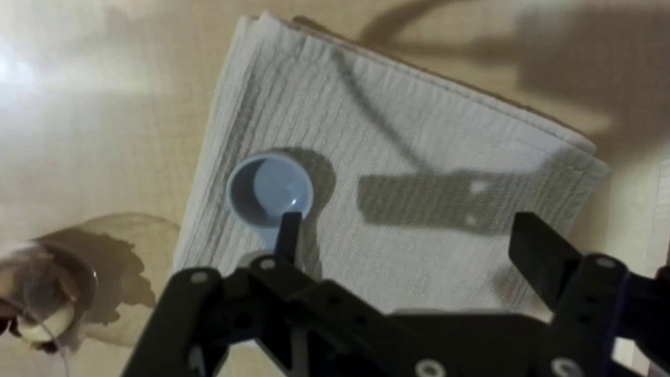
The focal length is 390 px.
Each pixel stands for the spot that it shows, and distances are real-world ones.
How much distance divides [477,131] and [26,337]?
0.248 metres

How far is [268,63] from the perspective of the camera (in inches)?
6.98

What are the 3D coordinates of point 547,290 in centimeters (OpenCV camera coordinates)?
(7.4, 3.5, 13.3)

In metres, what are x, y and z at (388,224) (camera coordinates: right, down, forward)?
(0.031, 0.020, 0.220)

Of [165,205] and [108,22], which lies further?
[165,205]

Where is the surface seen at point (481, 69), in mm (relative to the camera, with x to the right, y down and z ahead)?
(81, -66, 214)

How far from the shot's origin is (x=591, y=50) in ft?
0.717

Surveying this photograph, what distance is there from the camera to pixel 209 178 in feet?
0.627

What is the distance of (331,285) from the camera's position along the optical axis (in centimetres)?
9.8

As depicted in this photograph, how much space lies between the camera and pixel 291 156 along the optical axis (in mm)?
192

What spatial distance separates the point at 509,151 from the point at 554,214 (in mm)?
53

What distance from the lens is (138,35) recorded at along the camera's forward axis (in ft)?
0.620

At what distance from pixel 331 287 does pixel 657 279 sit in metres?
0.099

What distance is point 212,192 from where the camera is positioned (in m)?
0.194

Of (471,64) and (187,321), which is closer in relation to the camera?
(187,321)

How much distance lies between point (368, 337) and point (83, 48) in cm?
19.5

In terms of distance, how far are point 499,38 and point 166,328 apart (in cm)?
21.0

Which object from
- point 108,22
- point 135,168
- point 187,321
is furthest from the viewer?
point 135,168

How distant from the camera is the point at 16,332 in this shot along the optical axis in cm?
20.1

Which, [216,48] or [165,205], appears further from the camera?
[165,205]

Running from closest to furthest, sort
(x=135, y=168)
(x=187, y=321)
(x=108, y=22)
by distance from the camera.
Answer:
1. (x=187, y=321)
2. (x=108, y=22)
3. (x=135, y=168)

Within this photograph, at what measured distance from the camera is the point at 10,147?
19.7cm

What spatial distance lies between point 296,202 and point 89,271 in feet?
0.415
